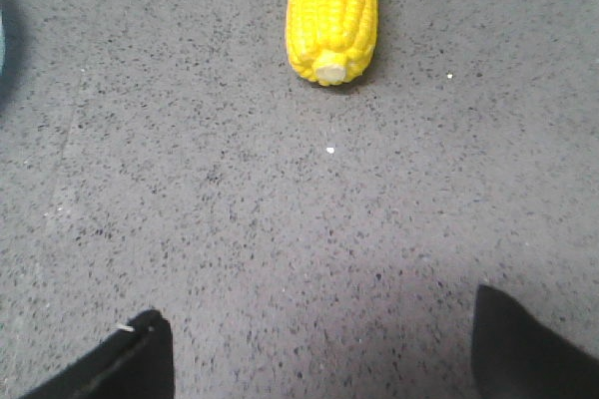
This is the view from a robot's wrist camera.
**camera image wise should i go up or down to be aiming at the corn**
Up

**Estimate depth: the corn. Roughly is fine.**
26 cm

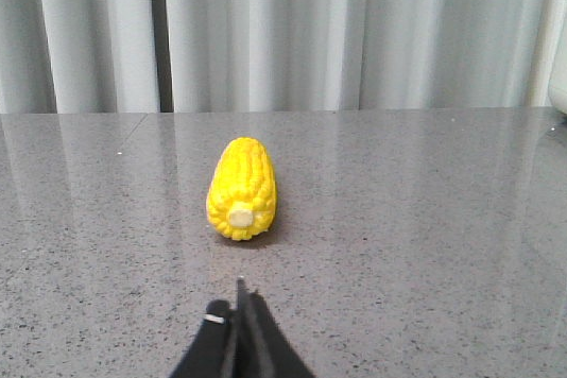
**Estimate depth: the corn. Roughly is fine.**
36 cm

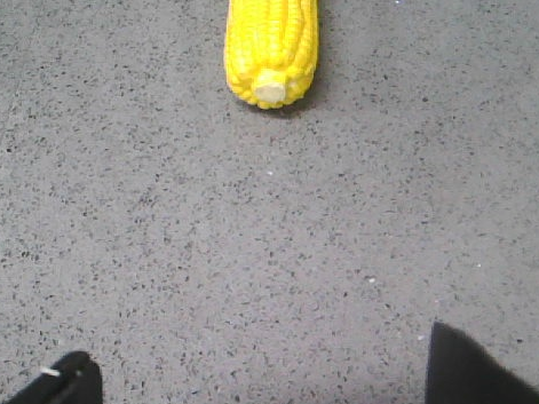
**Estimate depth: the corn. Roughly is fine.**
29 cm

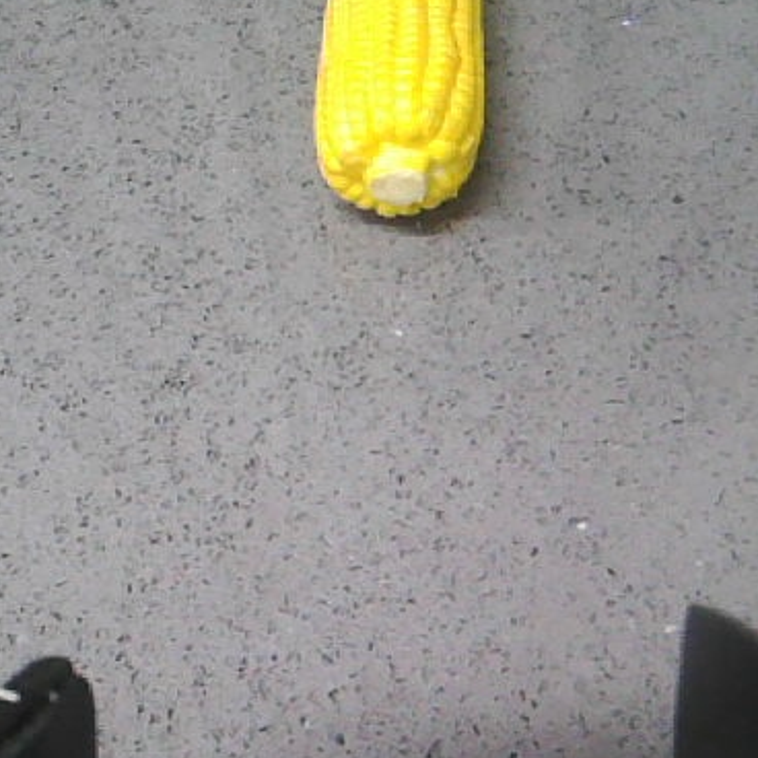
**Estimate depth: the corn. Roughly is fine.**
29 cm

